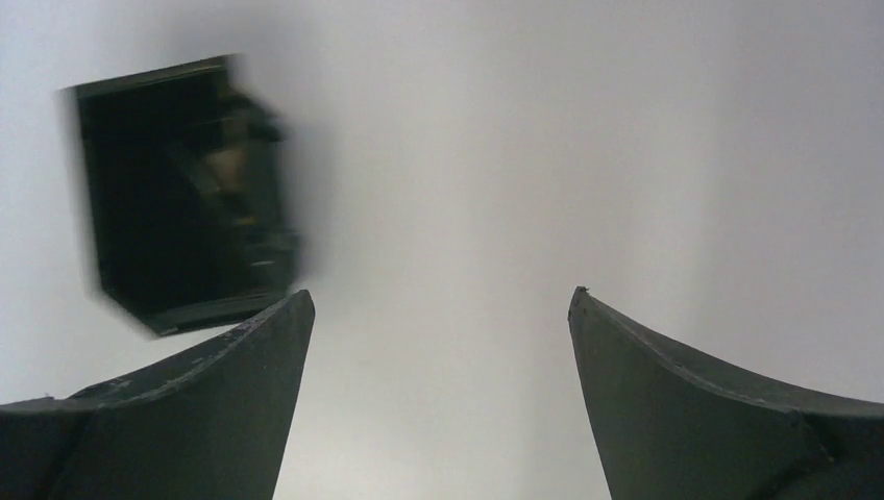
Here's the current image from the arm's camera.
1. How long is the black open-top bin at (194, 234) in actual size (cm)? Format: JSON
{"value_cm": 17.6}
2. distance from camera to the black open-top bin at (194, 234) (cm)? Format: JSON
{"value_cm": 35.7}
